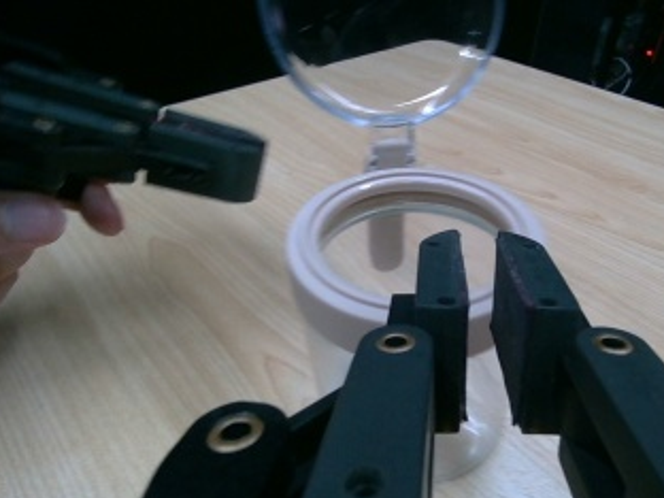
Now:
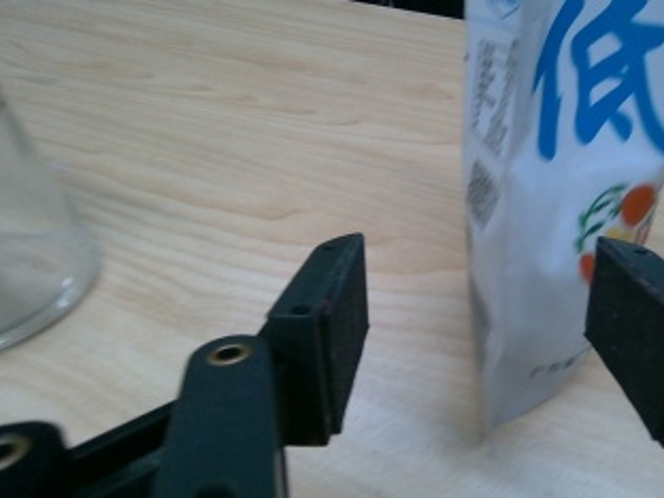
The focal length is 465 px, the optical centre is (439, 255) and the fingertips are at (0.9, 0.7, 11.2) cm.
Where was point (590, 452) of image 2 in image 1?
out of view
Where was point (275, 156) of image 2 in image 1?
[642, 300]
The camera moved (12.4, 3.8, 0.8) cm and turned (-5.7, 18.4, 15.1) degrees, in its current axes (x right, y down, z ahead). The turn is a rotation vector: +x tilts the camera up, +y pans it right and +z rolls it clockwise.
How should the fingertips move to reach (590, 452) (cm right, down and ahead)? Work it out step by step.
In image 1: out of view, so can't triangulate
Depth ≈ 15.8 cm
Right of the camera = (x - centre x) · depth / focal length = (590 - 439) · 15.8 / 465 = 5.1 cm
Down from the camera = (y - centre y) · depth / focal length = (452 - 255) · 15.8 / 465 = 6.7 cm
Offset = (right, down, depth) - fingertips = (5.1, 6.7, 15.8) - (0.9, 0.7, 11.2) = (4.2, 6.0, 4.6) cm
Between the fingers? no
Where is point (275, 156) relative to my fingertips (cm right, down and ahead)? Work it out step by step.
In image 1: (642, 300)
Lens distortion: small
Without the rotation = (642, 300) rotated by (5.7, -18.4, -15.1) degrees = (481, 221)
Disparity in x = 481 - 275 = 206 px
Pixels from centre = 481 - 439 = 42 px
Depth = (focal length · move right - pixels from centre · move ahead) / disparity = (465 · 12.4 - 42 · 0.8) / 206 = (5766 - 33.6) / 206 = 5732.4 / 206 = 27.8 cm
Right of the camera = (x - centre x) · depth / focal length = (275 - 439) · 27.8 / 465 = -9.8 cm
Down from the camera = (y - centre y) · depth / focal length = (156 - 255) · 27.8 / 465 = -5.9 cm
Offset = (right, down, depth) - fingertips = (-9.8, -5.9, 27.8) - (0.9, 0.7, 11.2) = (-10.7, -6.6, 16.6) cm
Between the fingers? no
